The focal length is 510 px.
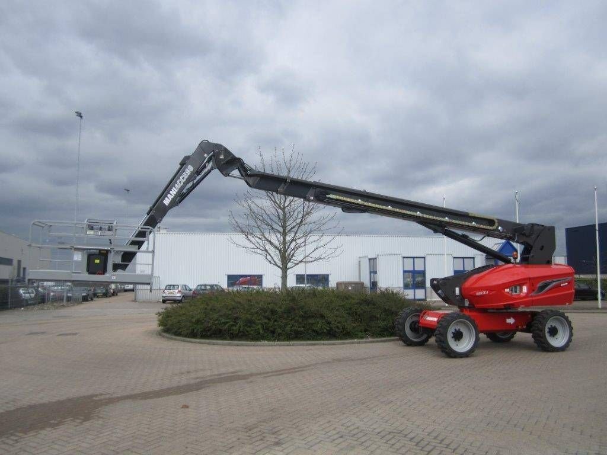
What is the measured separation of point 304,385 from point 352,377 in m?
1.08

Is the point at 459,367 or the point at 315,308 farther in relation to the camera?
the point at 315,308

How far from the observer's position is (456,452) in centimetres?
529

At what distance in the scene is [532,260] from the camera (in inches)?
514

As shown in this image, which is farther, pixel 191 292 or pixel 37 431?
pixel 191 292

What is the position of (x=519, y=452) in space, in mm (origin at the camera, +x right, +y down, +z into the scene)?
(2226, 2318, 5289)

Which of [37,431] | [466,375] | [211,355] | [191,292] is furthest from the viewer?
[191,292]

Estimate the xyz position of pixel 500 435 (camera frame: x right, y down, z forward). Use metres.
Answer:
(2.24, 2.37, 5.84)

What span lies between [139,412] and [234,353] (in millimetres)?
5432

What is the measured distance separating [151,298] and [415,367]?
125 feet

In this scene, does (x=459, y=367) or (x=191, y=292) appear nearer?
(x=459, y=367)

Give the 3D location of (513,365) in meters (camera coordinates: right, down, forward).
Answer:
(4.26, 2.80, 10.40)

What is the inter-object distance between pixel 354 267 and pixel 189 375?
137 ft

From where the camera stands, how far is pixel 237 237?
1884 inches

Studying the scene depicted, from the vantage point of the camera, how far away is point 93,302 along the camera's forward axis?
144 ft

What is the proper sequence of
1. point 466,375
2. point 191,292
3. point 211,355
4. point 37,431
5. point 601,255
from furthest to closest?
point 601,255 → point 191,292 → point 211,355 → point 466,375 → point 37,431

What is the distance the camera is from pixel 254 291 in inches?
610

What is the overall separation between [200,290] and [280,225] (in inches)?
739

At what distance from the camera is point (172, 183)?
13.0 metres

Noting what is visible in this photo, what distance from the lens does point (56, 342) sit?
14.8m

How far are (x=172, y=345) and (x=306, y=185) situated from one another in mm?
5874

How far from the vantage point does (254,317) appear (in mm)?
13930

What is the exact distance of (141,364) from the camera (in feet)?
35.9
